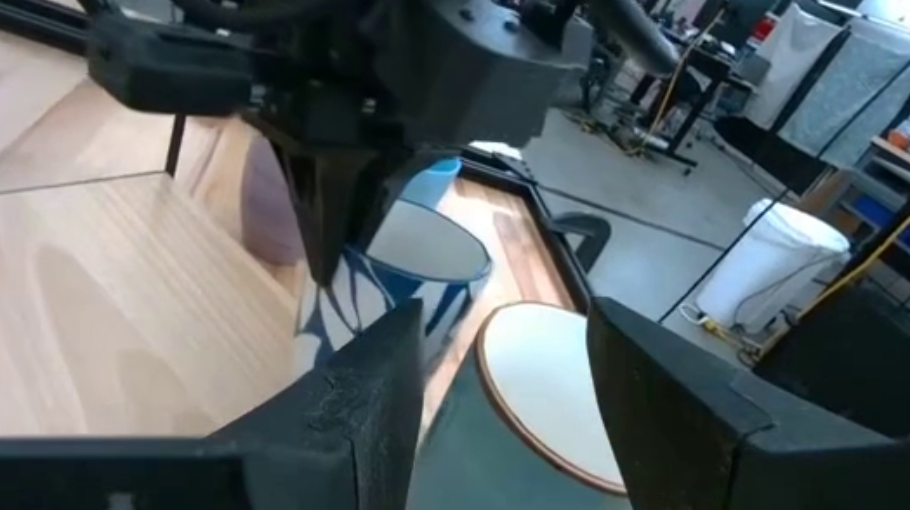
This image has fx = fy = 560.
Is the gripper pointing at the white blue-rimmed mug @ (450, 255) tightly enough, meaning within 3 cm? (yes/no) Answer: No.
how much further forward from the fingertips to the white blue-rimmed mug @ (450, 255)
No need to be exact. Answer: 7 in.
